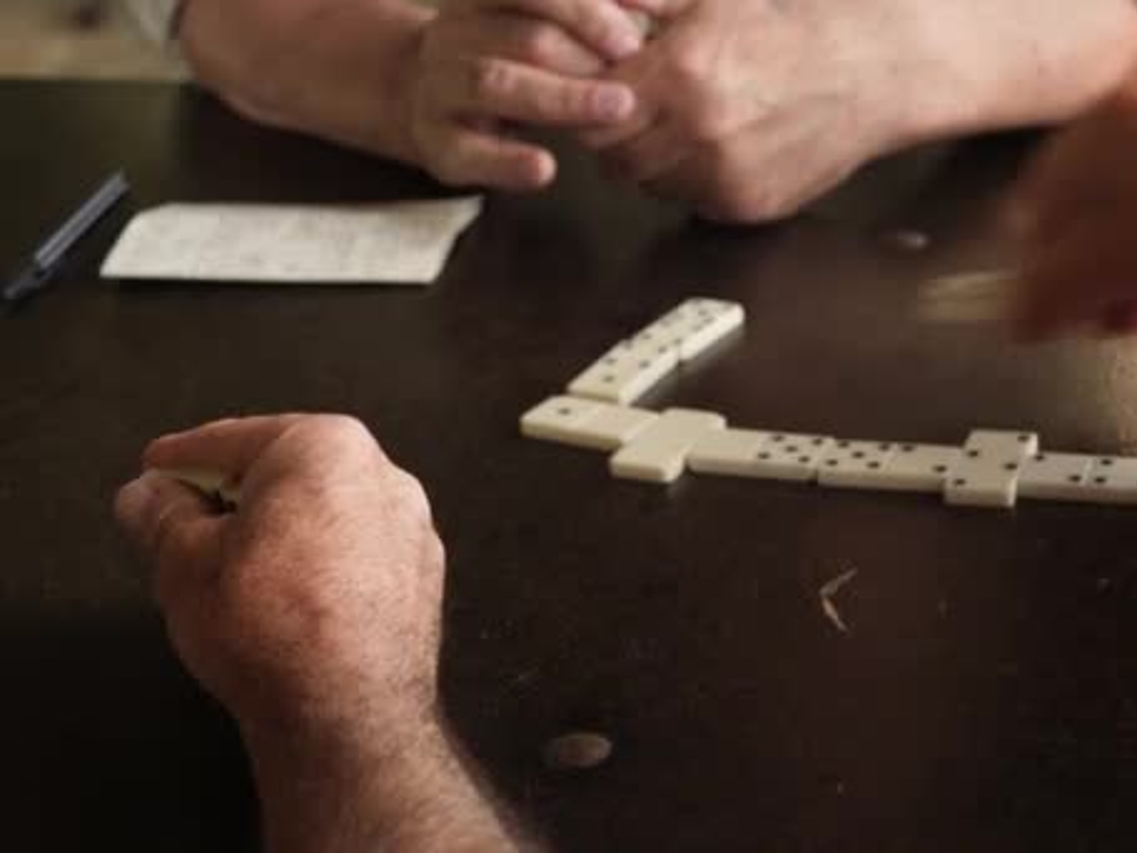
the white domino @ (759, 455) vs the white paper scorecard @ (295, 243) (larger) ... white paper scorecard
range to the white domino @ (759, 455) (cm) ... 102.2
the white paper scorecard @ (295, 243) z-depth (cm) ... 122.1
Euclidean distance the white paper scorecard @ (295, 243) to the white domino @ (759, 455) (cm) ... 28.9
